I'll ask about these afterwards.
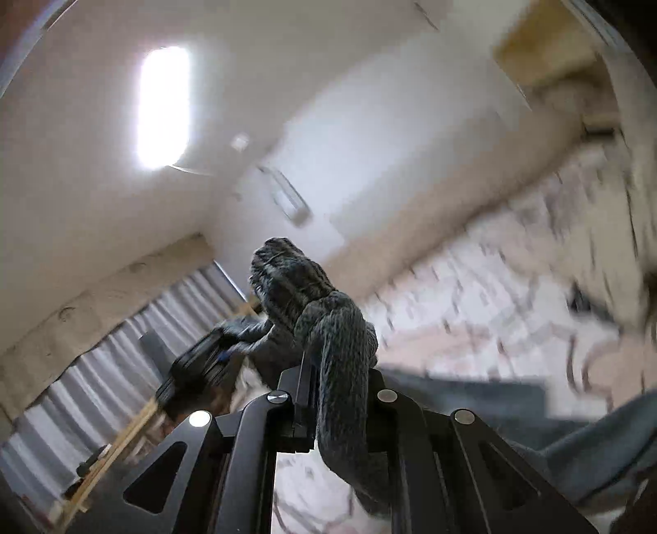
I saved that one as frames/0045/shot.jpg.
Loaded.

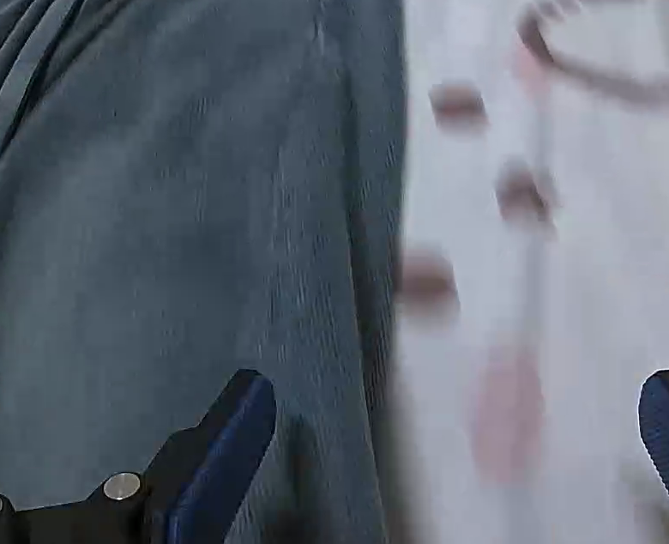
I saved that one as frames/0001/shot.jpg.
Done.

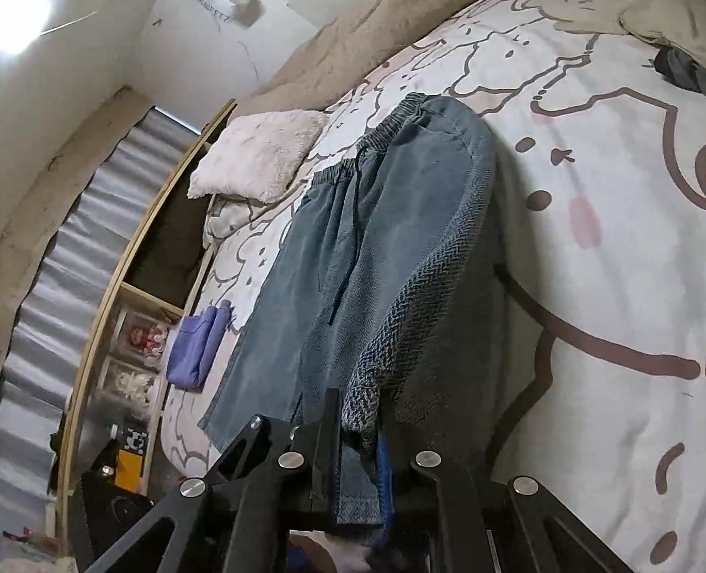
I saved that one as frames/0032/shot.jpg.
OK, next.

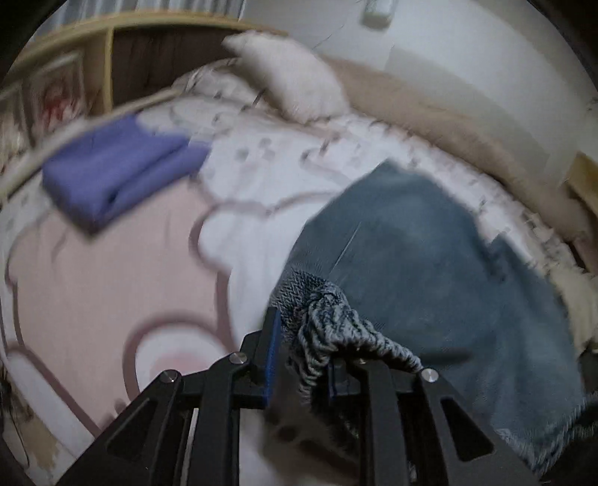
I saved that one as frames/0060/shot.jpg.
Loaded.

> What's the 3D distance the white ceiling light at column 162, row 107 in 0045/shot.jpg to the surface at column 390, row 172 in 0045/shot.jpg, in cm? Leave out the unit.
107.3
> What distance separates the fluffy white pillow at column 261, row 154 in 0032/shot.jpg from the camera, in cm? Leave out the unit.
82.3
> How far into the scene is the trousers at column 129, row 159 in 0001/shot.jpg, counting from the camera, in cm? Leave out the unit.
22.4
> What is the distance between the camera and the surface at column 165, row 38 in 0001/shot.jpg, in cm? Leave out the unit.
25.6
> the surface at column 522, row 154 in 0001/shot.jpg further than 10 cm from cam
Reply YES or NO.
YES
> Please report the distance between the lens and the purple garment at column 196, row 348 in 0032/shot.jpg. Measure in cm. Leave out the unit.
63.5
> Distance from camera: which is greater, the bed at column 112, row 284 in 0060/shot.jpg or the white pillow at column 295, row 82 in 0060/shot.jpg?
white pillow
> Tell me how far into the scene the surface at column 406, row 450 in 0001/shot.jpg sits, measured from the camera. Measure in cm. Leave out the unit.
16.4
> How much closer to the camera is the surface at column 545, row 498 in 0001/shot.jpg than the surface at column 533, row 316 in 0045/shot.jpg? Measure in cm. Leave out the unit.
24.0
